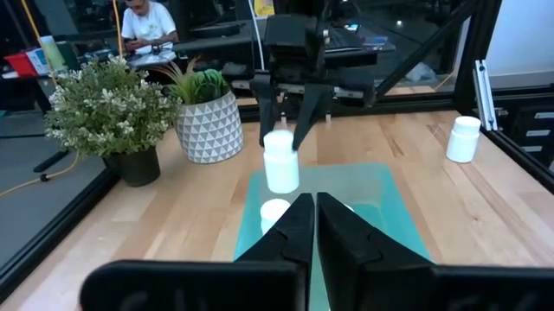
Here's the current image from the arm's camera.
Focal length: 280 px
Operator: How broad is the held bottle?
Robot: 0.04 metres
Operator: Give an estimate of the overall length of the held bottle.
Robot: 0.08 metres
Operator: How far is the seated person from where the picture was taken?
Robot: 2.67 metres
